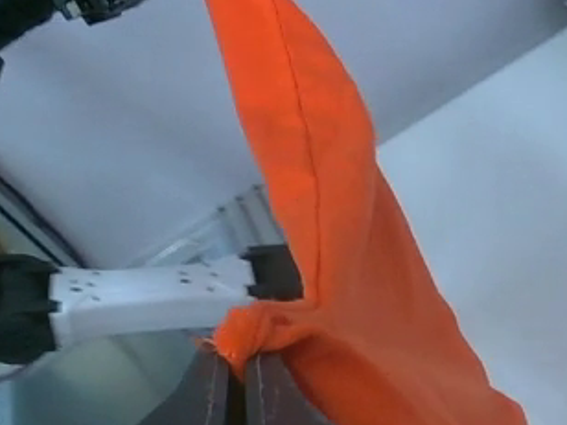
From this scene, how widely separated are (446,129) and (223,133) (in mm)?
291

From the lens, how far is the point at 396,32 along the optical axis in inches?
38.27

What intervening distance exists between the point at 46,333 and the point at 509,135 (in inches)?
23.11

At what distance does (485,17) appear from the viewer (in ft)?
3.293

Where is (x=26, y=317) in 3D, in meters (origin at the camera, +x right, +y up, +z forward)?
(-0.231, -0.094, 0.629)

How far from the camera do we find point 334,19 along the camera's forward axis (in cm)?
93.0

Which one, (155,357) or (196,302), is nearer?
(196,302)

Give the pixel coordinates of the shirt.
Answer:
(332, 221)

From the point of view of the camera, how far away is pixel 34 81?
84.0cm

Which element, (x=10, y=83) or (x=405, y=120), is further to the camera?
(x=405, y=120)

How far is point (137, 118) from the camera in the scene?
916 mm

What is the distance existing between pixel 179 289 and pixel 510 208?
1.269 ft

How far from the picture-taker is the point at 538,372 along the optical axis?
0.678m

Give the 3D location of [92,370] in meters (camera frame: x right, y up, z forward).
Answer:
(-0.259, -0.215, 0.949)

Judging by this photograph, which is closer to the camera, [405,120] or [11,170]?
[11,170]

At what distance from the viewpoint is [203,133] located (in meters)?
0.962

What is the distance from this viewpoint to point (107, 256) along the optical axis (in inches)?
40.39

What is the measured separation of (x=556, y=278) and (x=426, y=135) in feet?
0.971
